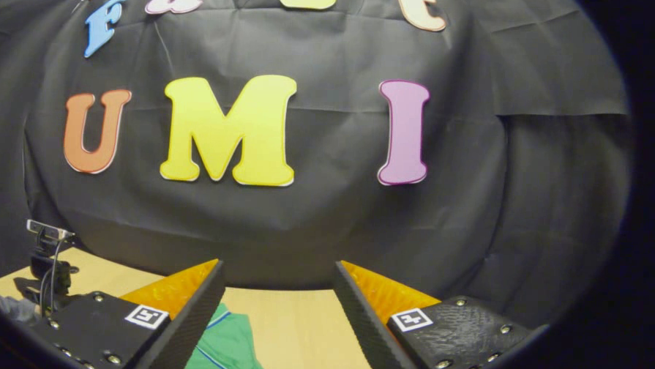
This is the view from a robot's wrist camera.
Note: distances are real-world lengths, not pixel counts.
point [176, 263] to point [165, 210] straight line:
18.6 cm
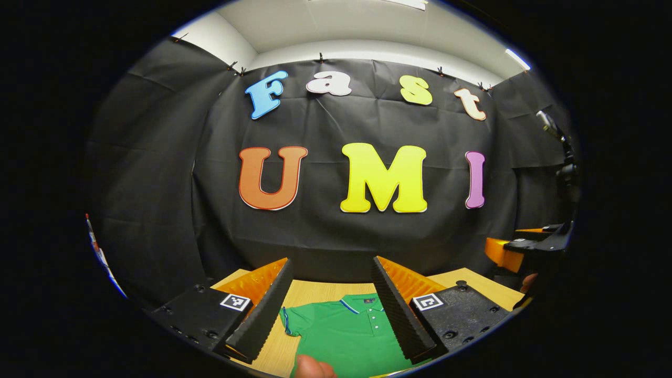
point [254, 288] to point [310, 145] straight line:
66.1 cm
